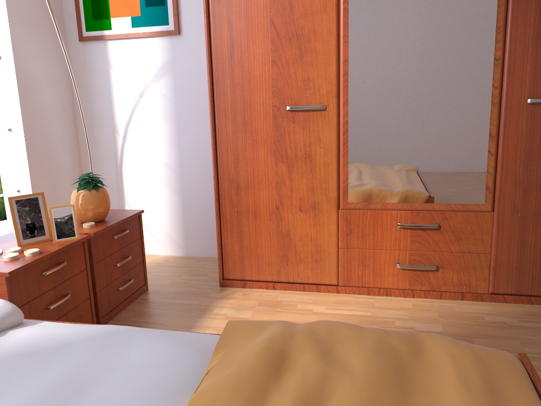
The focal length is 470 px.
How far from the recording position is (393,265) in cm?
223

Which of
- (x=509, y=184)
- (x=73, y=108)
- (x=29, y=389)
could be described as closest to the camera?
(x=29, y=389)

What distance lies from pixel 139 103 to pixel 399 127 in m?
1.57

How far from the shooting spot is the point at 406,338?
3.89 ft

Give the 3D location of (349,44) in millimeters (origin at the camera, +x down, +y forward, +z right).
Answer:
(-695, 2057, 347)

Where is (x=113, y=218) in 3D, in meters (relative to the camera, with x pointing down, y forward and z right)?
(0.07, 2.18, -0.73)

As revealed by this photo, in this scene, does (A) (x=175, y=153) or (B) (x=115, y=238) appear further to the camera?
(A) (x=175, y=153)

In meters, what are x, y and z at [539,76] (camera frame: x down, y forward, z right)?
(-0.52, 1.93, 1.11)

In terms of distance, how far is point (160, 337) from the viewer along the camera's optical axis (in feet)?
4.17

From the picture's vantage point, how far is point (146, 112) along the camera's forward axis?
2832 mm

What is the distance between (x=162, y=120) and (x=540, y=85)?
197 centimetres

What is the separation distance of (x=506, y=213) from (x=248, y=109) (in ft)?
4.12

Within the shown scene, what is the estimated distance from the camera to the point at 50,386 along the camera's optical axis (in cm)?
108

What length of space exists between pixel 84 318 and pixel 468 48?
6.36 feet

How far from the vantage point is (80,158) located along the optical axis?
299cm

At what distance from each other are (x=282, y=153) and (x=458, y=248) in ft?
3.03

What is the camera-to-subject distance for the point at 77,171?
9.76 feet

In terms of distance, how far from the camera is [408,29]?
1.99 m

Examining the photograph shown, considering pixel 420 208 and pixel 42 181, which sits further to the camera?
pixel 42 181

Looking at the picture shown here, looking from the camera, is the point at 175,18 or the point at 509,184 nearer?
the point at 509,184

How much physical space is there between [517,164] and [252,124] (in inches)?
46.7

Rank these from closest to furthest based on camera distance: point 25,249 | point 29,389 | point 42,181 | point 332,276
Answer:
point 29,389, point 25,249, point 332,276, point 42,181

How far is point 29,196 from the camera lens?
1.80 m
